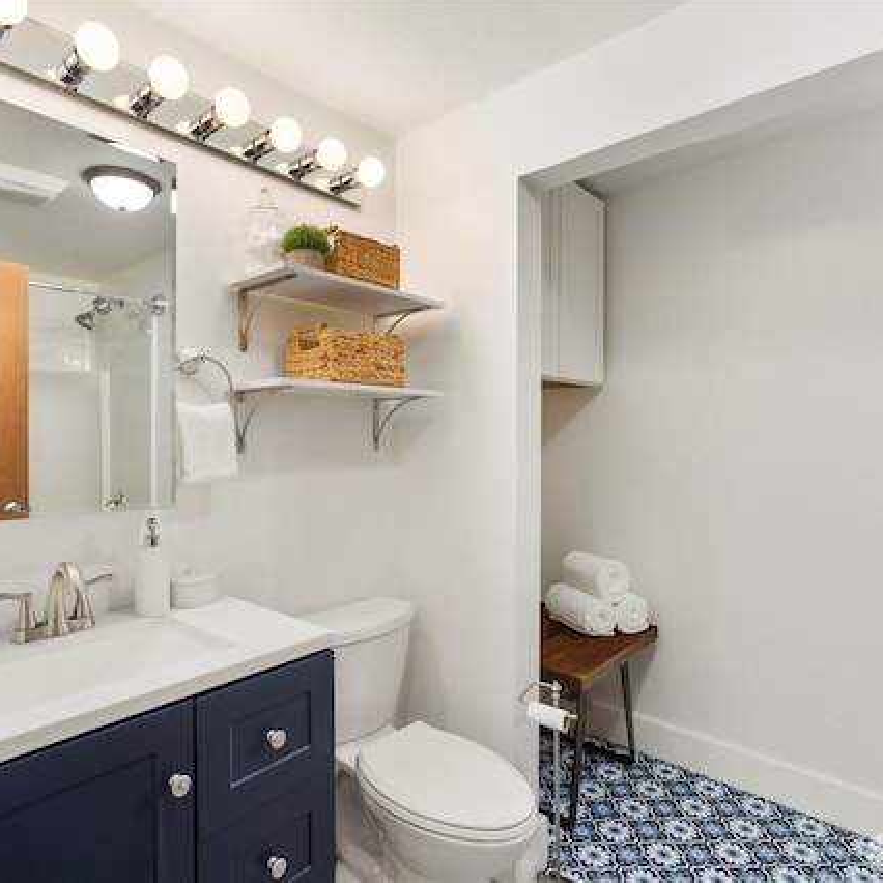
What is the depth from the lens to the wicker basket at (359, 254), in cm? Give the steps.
Edge pixels: (328, 253), (400, 273)
Real size across the view ≈ 20.7 cm
Size in the image = √((400 - 328)² + (273 - 253)²) = 75 px
Focal length ≈ 620 px
Depth = focal length · real size / size in the image = 620 · 20.7 / 75 = 171.1 cm
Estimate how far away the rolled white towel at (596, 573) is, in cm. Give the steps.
Edge pixels: (560, 567), (631, 584)
Real size across the view ≈ 26.9 cm
Size in the image = √((631 - 560)² + (584 - 567)²) = 73 px
Depth = focal length · real size / size in the image = 620 · 26.9 / 73 = 228.5 cm
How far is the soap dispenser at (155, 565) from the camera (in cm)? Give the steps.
Edge pixels: (152, 513), (152, 616)
Real size across the view ≈ 23.3 cm
Size in the image = 616 - 513 = 103 px
Depth = focal length · real size / size in the image = 620 · 23.3 / 103 = 140.3 cm
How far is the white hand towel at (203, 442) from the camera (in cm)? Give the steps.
Edge pixels: (207, 403), (206, 482)
Real size across the view ≈ 19.3 cm
Size in the image = √((207 - 206)² + (482 - 403)²) = 79 px
Depth = focal length · real size / size in the image = 620 · 19.3 / 79 = 151.5 cm
